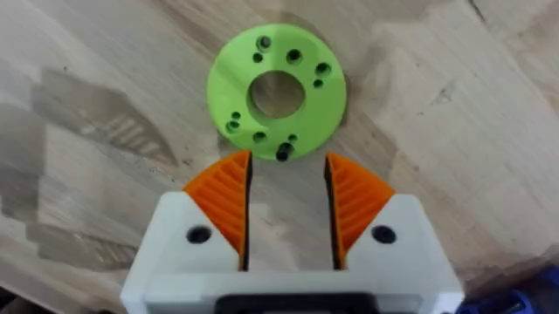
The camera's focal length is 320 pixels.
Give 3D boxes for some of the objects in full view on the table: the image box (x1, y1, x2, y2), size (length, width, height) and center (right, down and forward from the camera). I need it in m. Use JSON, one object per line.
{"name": "green plastic ring", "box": [207, 24, 346, 161], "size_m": [0.084, 0.083, 0.021], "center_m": [-0.001, -0.042, 0.207]}

